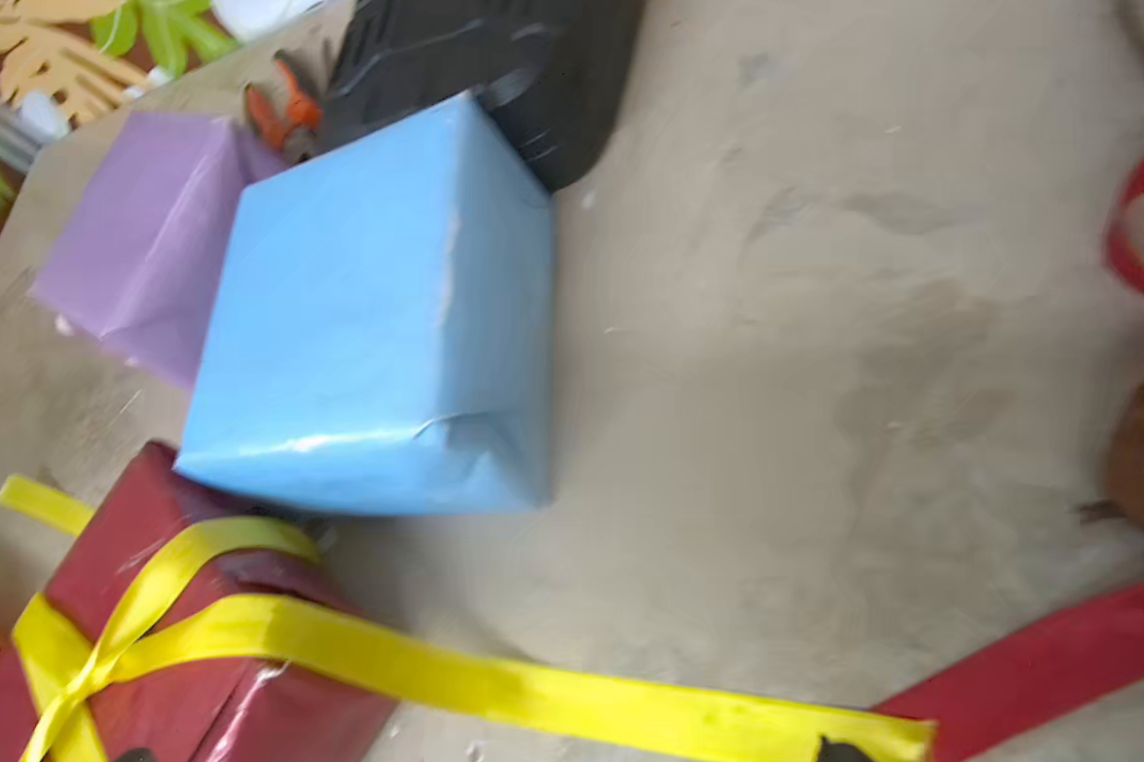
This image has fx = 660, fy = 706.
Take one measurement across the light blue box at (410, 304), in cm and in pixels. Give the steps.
Physical size ~ 14.5 cm
Opposite edges: (217, 300), (552, 307)
Size in pixels = sqrt((552 - 217)**2 + (307 - 300)**2) = 335 px
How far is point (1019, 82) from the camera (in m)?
0.225
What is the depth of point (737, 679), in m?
0.206
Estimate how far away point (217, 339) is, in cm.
27.9
